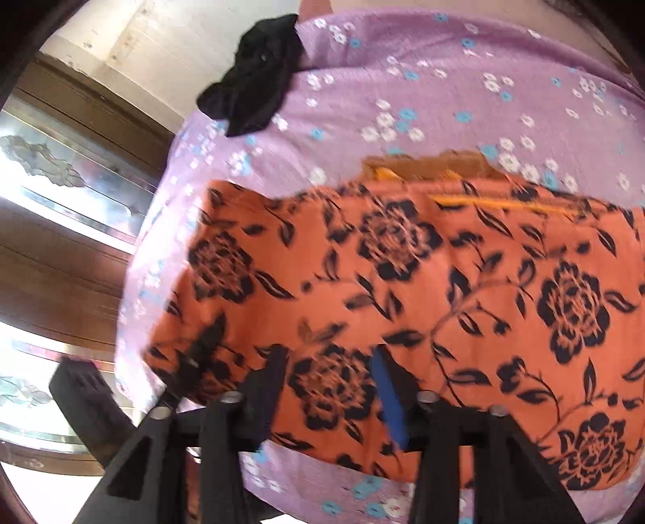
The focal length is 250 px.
the depth at pixel [463, 158]? Report lengths in inches. Answer in a sentence.
It's 7.1 in away.
Depth of pixel [388, 95] from the viewer? Report lengths in inches. Tell me briefly.
Maybe 10.4 in.
is pixel [123, 275] further away than 52 in from cam
(yes/no)
no
distance camera pixel [395, 402]
Report lengths in inches. Tell me briefly.
About 3.0 in from the camera.
I'd like the distance from the camera to pixel [402, 427]. Report lengths in inches. Tell me briefly.
About 2.6 in.
